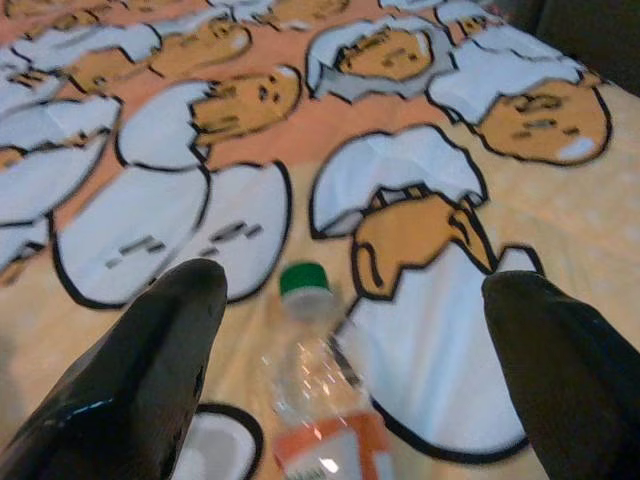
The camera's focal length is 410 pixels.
> what is distance of the spot at pixel 258,342 to the camera
Answer in mm.
219 mm.
> what is distance of the spot at pixel 343,180 to the camera
Answer in mm.
304 mm.
> what is distance of the spot at pixel 394,432 to the camera
Answer in mm.
191 mm.
> what is distance of the spot at pixel 279,194 to the camera
Answer in mm.
298 mm.
> what is distance of the spot at pixel 430,410 to the camera
Answer in mm.
195 mm.
> what is distance of the spot at pixel 333,309 to the camera
Answer in mm.
231 mm.
> Estimate depth: the spot at pixel 149,89. Answer in mm.
419 mm.
> What's the spatial distance between the spot at pixel 149,89 and the spot at pixel 333,309 (mm)?
327 mm.
